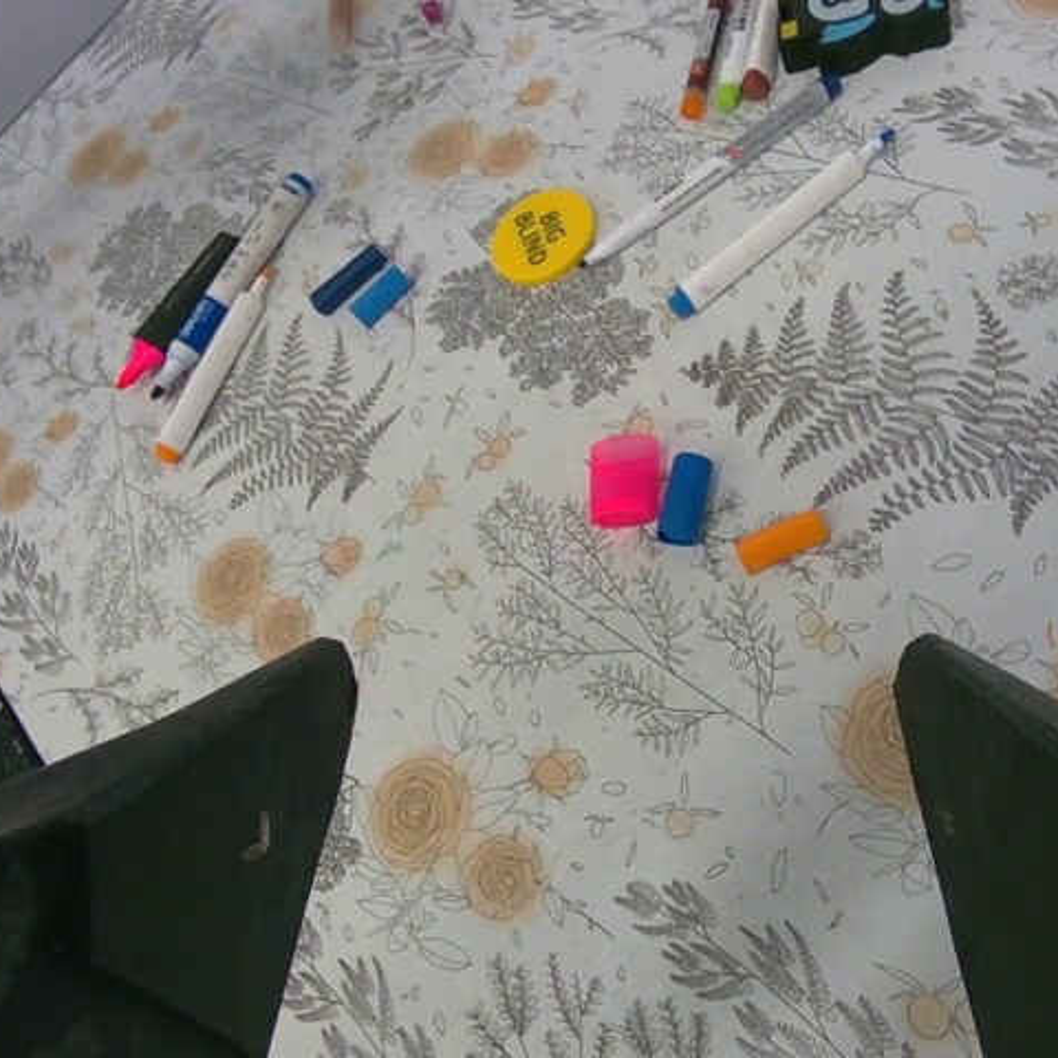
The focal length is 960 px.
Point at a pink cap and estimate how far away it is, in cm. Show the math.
Position in the image: (622, 468)
Edges: (623, 435), (623, 525)
Apparent size = 525 − 435 = 90 px
Physical size ≈ 3.4 cm
Distance = focal length × physical size / apparent size = 960 × 3.4 / 90 = 36.3 cm
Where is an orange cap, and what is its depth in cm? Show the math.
Position in the image: (796, 534)
Edges: (739, 559), (826, 521)
Apparent size = √((826 − 739)² + (559 − 521)²) = 95 px
Physical size ≈ 3.2 cm
Distance = focal length × physical size / apparent size = 960 × 3.2 / 95 = 32.3 cm
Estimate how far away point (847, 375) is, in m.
0.347
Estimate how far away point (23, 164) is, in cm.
63.4
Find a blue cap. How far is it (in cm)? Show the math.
Position in the image: (686, 490)
Edges: (675, 545), (696, 455)
Apparent size = √((696 − 675)² + (545 − 455)²) = 92 px
Physical size ≈ 3.3 cm
Distance = focal length × physical size / apparent size = 960 × 3.3 / 92 = 34.4 cm
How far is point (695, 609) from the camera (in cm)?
33.2
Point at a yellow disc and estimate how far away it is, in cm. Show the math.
Position in the image: (552, 225)
Edges: (504, 276), (582, 198)
Apparent size = √((582 − 504)² + (276 − 198)²) = 110 px
Physical size ≈ 4.9 cm
Distance = focal length × physical size / apparent size = 960 × 4.9 / 110 = 42.8 cm
